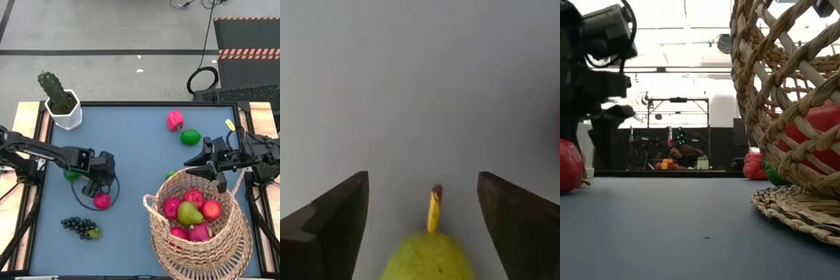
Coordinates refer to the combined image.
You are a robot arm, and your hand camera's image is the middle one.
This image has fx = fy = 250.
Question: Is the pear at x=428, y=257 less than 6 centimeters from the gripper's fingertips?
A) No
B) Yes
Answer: B

